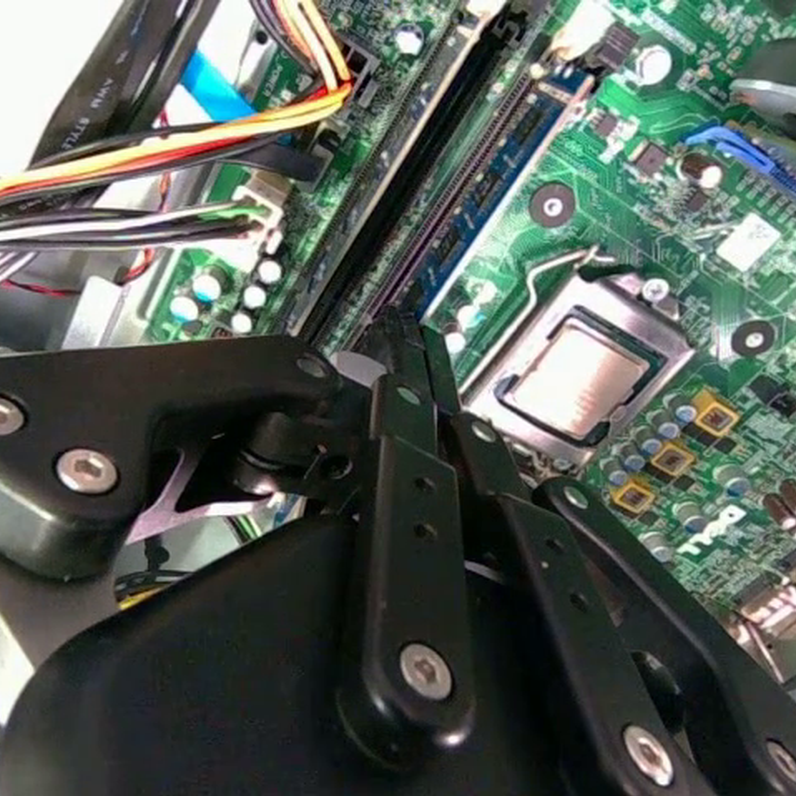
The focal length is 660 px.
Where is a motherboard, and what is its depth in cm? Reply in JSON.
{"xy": [647, 270], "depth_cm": 18.2}
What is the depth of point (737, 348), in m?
0.193
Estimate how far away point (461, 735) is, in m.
0.062
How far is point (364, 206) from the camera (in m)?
0.157
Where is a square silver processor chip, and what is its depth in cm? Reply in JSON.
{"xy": [584, 374], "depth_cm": 19.4}
